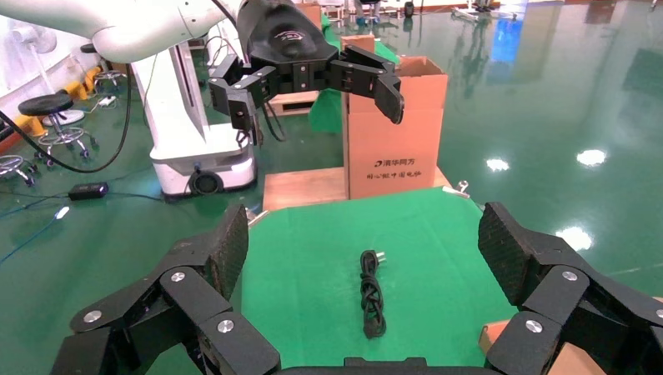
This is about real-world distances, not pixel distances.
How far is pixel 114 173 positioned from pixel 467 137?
2565mm

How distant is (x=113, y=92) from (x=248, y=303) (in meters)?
4.225

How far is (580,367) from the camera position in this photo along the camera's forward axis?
1.825ft

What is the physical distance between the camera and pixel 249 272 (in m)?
0.778

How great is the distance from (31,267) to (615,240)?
2937 millimetres

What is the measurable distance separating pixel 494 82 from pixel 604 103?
93.7 centimetres

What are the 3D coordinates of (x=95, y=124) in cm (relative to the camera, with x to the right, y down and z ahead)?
(-215.1, -57.2, 337.4)

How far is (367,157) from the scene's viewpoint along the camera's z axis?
1.623m

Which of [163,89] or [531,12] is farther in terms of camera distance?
[531,12]

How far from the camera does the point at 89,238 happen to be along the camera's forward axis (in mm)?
2067

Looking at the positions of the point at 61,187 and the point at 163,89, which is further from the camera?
the point at 61,187

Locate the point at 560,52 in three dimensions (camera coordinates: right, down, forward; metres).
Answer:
(2.567, -1.522, 4.012)

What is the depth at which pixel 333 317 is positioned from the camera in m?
0.669

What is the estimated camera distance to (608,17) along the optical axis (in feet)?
16.111

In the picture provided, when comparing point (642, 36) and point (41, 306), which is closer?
point (41, 306)

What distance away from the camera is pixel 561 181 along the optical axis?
6.947 feet

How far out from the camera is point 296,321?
0.667 metres

